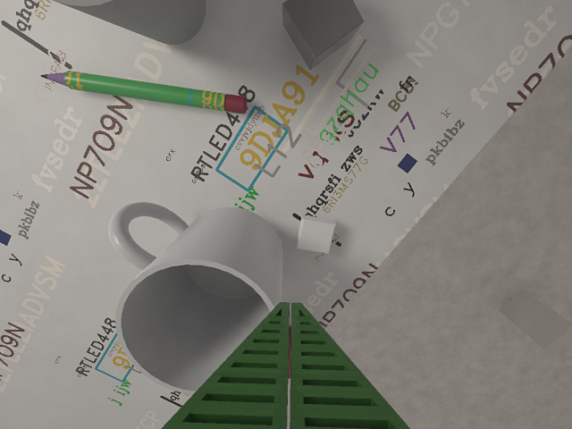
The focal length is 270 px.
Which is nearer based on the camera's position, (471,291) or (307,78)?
(307,78)

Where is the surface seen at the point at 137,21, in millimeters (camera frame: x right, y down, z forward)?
(-72, -94, 132)

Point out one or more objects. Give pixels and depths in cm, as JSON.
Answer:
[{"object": "cube", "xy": [320, 26], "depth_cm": 15.8}, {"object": "marker", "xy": [150, 91], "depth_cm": 18.9}, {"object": "block", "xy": [315, 234], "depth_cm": 21.8}, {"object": "mug", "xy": [195, 299], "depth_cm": 22.8}]

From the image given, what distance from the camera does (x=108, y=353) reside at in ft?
0.891

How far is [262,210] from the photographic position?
0.227 meters

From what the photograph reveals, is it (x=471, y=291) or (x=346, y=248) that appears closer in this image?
(x=346, y=248)

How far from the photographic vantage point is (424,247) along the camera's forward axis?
1.089 m

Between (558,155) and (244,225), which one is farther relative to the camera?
(558,155)

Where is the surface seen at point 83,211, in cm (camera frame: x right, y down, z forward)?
(-16.9, -0.3, 22.8)

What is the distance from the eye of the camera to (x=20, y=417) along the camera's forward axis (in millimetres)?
298

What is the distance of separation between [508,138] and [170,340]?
3.999 feet

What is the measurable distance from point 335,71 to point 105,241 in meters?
0.234

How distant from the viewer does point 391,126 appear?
0.207m

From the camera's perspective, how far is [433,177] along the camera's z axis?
21.9cm

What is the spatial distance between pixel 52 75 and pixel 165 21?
108 millimetres

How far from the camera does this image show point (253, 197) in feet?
0.735

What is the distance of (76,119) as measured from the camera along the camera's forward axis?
0.677 feet

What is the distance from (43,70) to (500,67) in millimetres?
329
